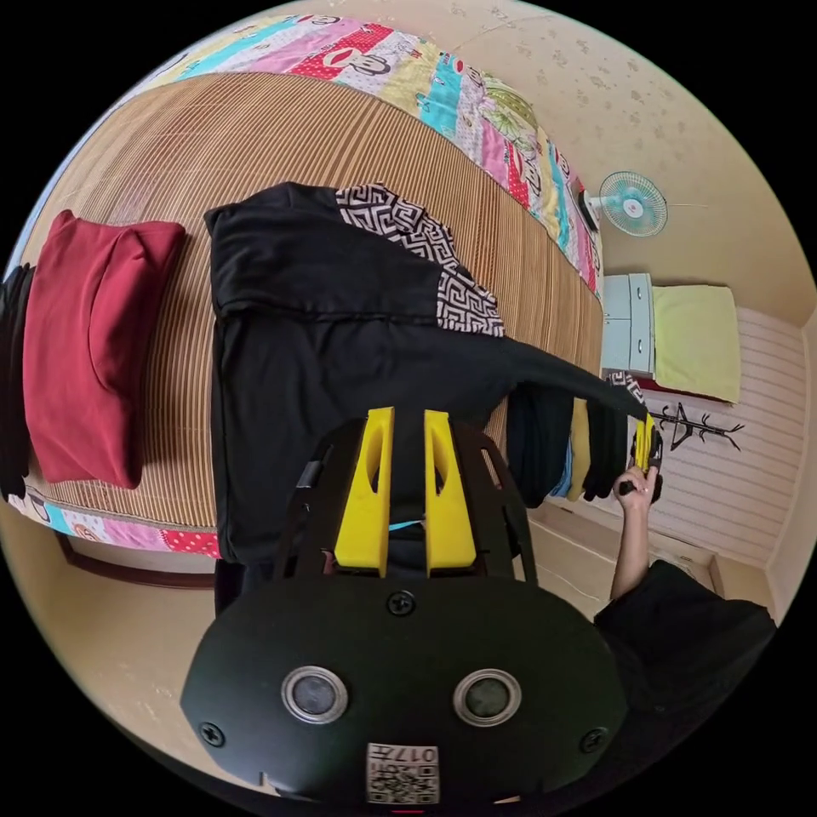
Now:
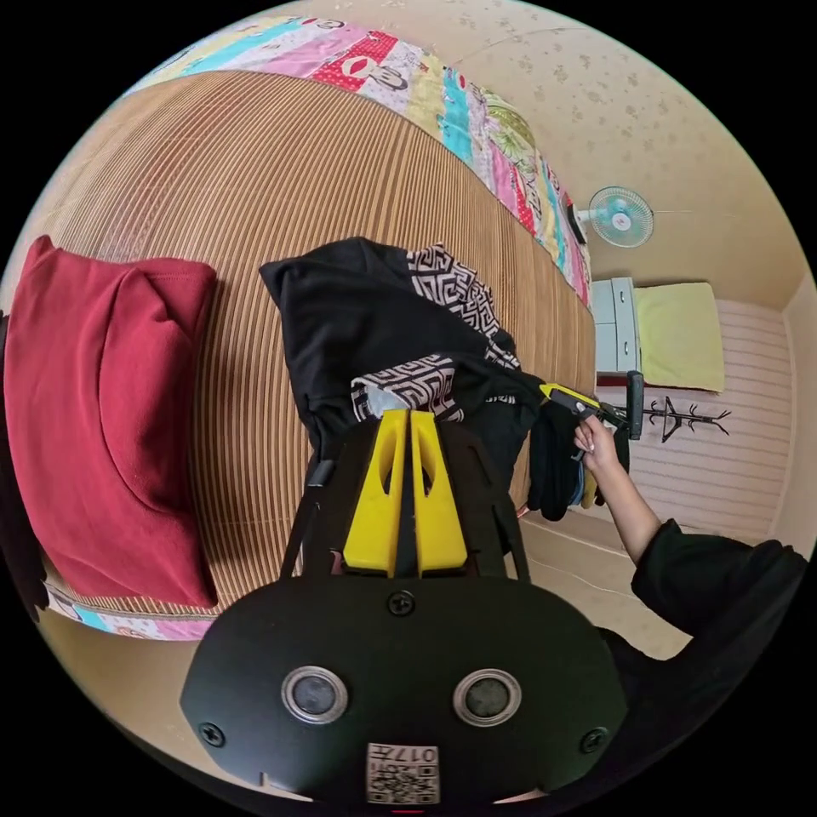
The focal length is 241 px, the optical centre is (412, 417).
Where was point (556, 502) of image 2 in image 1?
[534, 487]
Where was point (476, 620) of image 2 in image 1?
on the gripper
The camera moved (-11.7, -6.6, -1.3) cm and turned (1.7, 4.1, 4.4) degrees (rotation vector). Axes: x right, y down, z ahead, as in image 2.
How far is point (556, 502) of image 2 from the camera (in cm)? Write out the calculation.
Same point in image 1: (534, 487)
Lens distortion: too large to triangulate
Depth by eye: about 59.2 cm
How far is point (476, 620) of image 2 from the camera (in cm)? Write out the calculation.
Same point in image 1: it moves with the camera, so can't triangulate
Depth by eye: about 4.2 cm
